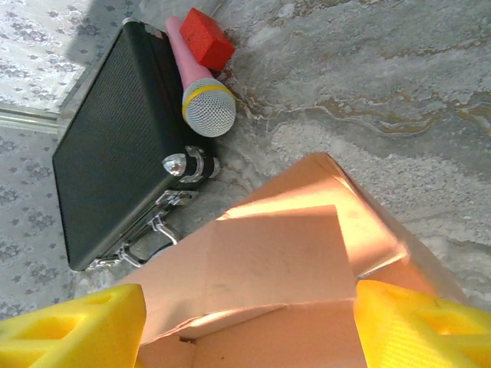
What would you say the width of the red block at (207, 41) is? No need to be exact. Approximately 4 cm.
